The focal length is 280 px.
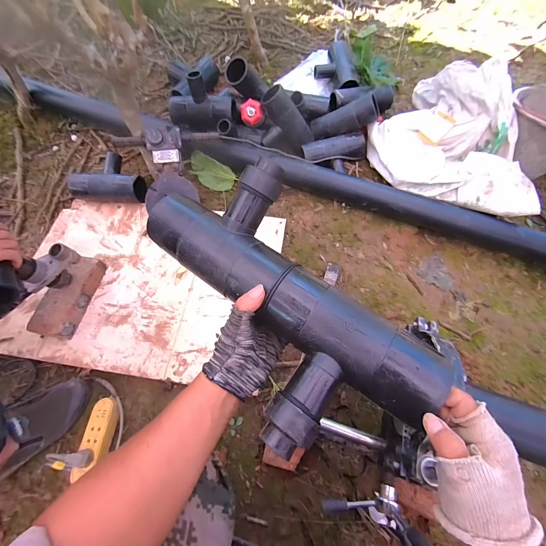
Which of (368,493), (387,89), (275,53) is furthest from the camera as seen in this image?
(275,53)

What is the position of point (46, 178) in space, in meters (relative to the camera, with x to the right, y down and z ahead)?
(-0.886, -0.373, 1.095)

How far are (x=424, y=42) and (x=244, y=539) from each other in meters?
2.042

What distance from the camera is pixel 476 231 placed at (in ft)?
2.863

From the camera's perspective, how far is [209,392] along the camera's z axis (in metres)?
0.324

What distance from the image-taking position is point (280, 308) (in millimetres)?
333

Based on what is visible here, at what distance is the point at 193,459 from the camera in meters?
0.298

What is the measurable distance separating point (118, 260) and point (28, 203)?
0.495m

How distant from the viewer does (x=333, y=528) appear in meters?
0.644

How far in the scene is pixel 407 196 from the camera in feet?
2.949

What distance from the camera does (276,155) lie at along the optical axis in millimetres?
939

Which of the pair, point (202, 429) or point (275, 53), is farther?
point (275, 53)

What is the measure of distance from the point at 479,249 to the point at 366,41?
0.935 metres

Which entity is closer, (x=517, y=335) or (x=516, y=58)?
(x=517, y=335)

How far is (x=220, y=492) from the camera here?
1.153 ft

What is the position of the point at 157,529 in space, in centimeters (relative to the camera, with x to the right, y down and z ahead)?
(-10.8, 24.0, 27.4)

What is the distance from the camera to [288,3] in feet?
4.894

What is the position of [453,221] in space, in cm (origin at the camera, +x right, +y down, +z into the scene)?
(58.1, -16.7, 88.3)

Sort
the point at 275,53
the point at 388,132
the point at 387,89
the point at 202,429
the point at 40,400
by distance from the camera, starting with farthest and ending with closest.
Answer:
the point at 275,53, the point at 387,89, the point at 388,132, the point at 40,400, the point at 202,429

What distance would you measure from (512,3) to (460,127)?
123.3cm

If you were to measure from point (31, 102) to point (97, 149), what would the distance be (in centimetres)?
36.4

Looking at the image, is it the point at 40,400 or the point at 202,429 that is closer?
the point at 202,429

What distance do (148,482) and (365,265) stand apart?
766 millimetres
